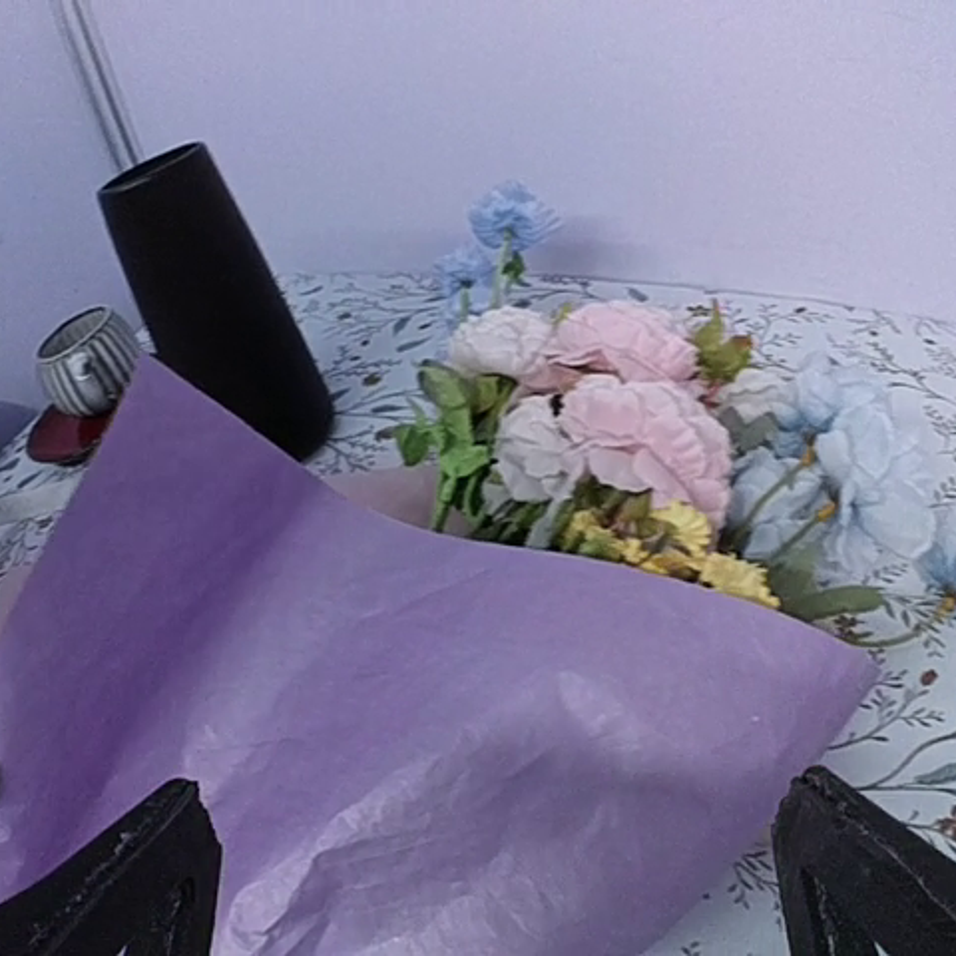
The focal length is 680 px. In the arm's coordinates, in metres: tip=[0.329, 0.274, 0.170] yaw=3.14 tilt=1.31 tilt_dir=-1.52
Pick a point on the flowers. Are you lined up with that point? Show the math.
Flowers: at (644, 429)
Where the gripper would land, going straight down: (569, 936)
Offset right in the picture: about 0.048 m
Offset up in the picture: about 0.160 m
Picture right, in the arm's axes = (cos(yaw), sin(yaw)) = (cos(3.14), sin(3.14)) = (-1.000, 0.002)
Picture up, in the arm's axes = (-sin(yaw), cos(yaw)) = (-0.002, -1.000)
Move = offset right * picture right + offset up * picture up = 0.048 * (-1.000, 0.002) + 0.160 * (-0.002, -1.000) = (-0.048, -0.160) m
Target = tip + move = (0.329, 0.274) + (-0.048, -0.160) = (0.281, 0.114) m
Length of the move = sqrt((-0.048)^2 + (-0.160)^2) = 0.167 m
Lined up (within 0.02 m)? 0.167 >= 0.02, so no
